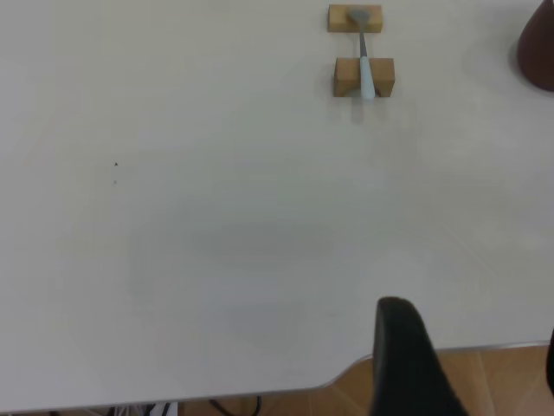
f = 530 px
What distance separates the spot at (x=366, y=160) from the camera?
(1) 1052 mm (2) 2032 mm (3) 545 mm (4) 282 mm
(3)

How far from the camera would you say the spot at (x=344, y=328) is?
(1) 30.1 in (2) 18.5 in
(2)

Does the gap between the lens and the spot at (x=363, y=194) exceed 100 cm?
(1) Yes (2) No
(2)

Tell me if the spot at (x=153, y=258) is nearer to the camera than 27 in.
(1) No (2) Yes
(2)

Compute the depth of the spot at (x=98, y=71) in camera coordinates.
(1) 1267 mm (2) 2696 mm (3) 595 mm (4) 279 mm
(3)

